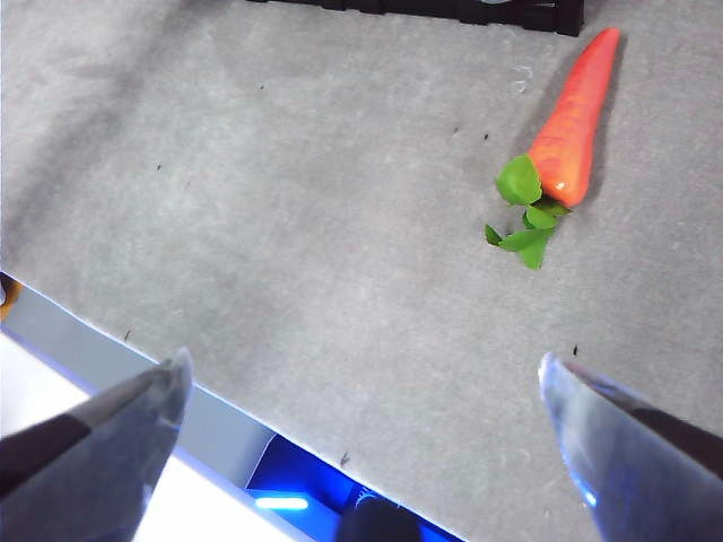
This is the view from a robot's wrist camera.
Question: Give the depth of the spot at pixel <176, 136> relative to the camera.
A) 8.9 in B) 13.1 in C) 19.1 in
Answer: C) 19.1 in

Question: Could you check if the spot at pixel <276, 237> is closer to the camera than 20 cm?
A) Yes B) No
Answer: B) No

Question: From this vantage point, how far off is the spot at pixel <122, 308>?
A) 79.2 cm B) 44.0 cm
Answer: B) 44.0 cm

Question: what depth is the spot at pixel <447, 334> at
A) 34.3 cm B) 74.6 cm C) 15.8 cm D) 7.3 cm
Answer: A) 34.3 cm

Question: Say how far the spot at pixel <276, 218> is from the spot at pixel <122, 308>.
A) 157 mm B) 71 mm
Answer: A) 157 mm

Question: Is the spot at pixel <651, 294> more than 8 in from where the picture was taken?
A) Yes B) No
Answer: A) Yes

